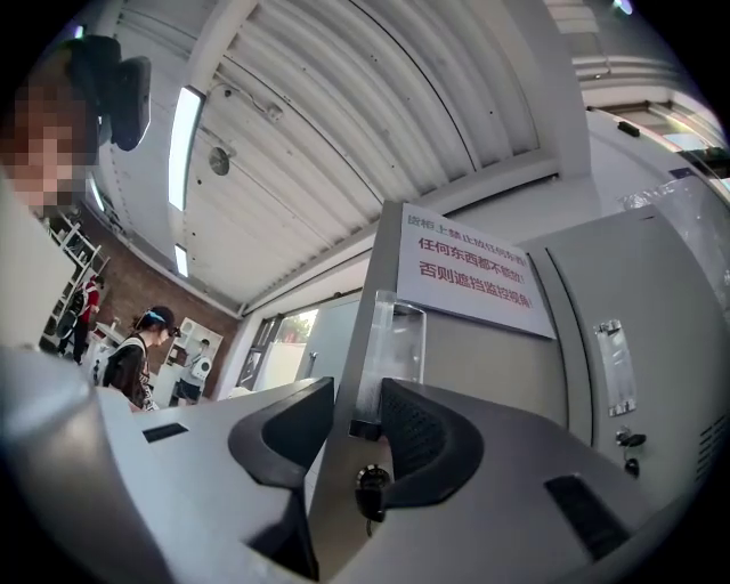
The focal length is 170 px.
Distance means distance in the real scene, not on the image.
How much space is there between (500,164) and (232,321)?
17.578 ft

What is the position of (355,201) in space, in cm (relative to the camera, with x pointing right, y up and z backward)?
(-6.0, 75.1, -132.8)

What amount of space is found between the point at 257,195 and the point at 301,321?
5.528ft

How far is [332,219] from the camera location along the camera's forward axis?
4.955 ft

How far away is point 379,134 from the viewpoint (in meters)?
0.87

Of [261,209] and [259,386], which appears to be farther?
[259,386]

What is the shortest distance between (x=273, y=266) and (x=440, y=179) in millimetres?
2282

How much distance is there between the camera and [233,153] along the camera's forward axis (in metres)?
0.82

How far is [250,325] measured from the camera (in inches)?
132.54

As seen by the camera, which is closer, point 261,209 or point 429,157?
point 429,157

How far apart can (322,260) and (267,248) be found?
0.84 meters

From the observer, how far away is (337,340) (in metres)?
0.43

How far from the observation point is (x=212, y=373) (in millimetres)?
3033

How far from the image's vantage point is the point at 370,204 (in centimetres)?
133.0

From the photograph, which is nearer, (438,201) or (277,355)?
(438,201)

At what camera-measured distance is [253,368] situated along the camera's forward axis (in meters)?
2.69

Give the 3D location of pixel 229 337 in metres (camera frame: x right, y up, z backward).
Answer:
(-3.294, -1.121, -3.588)

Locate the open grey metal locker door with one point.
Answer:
(480, 366)
